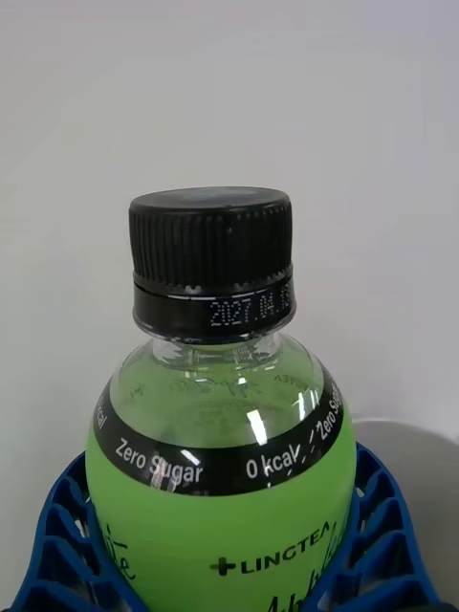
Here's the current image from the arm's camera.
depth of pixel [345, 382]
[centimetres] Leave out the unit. 38.9
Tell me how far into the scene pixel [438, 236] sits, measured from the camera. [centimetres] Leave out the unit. 36.6
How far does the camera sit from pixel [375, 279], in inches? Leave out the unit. 13.9
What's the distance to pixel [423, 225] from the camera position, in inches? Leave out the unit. 14.0
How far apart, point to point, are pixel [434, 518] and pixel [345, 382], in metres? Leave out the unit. 0.168
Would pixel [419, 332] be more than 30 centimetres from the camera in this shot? Yes
